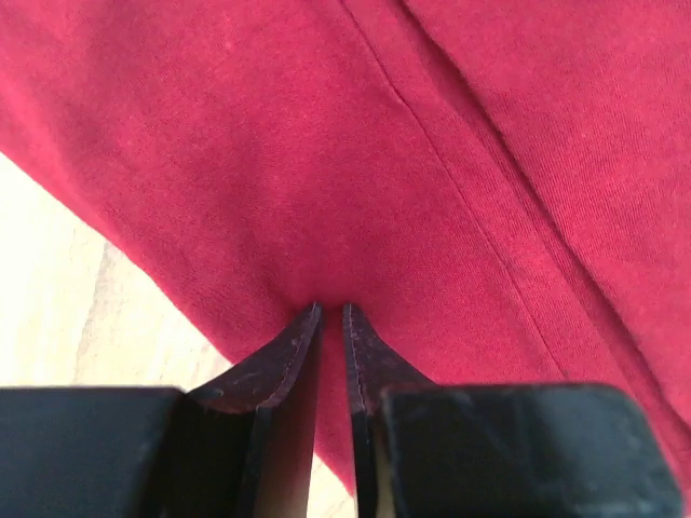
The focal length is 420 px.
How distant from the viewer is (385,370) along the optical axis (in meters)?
0.085

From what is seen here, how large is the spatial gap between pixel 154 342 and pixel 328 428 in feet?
0.247

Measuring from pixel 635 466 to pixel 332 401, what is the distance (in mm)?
134

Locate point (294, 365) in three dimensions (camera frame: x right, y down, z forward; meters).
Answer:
(-0.012, 0.022, 0.092)

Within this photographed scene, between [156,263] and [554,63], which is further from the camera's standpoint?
[156,263]

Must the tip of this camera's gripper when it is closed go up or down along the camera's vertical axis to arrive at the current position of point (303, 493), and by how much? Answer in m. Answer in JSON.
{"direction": "down", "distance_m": 0.043}

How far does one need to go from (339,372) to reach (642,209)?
0.363 ft

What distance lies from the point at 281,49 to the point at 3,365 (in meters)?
0.171

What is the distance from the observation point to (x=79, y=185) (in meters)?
0.133

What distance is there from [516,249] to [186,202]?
0.107 m

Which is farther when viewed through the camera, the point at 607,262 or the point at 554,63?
the point at 607,262

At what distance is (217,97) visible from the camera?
4.88 inches

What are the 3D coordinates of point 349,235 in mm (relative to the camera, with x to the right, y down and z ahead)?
(0, -9, 137)

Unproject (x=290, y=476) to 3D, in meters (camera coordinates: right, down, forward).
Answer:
(-0.011, 0.042, 0.084)

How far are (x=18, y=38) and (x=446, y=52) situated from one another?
12.1cm

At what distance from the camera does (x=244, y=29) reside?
11.6cm

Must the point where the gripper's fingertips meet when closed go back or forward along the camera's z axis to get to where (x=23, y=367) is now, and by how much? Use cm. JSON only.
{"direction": "forward", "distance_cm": 2.4}

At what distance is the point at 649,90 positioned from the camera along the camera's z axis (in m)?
0.114

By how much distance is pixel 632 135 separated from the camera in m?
0.119

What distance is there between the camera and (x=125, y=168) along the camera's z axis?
13.2 centimetres

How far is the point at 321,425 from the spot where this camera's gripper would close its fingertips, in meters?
0.046

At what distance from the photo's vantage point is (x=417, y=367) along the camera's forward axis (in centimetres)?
15.3

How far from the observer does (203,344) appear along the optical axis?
0.162 m

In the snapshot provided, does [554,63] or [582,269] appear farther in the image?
[582,269]

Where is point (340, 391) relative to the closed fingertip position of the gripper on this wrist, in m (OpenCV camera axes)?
(0.003, 0.030, 0.005)
